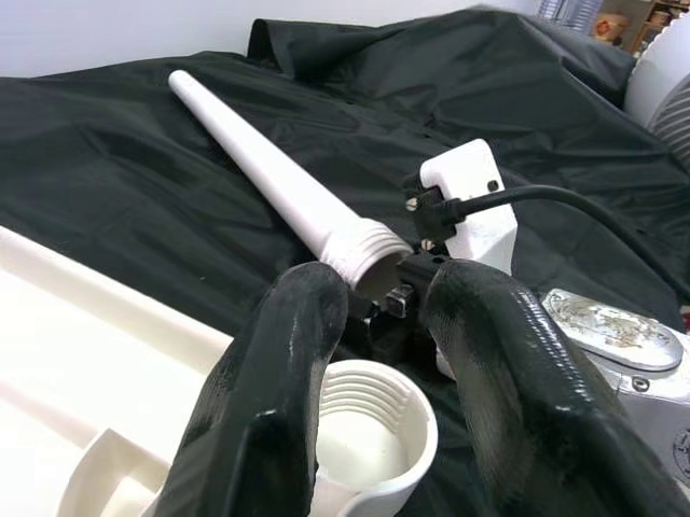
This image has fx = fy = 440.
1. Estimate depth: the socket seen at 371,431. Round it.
about 17 centimeters
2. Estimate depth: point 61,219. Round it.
about 25 centimeters
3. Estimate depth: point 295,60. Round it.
about 60 centimeters
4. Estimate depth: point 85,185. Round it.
about 29 centimeters
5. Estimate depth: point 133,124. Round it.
about 37 centimeters
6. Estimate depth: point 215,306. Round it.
about 22 centimeters
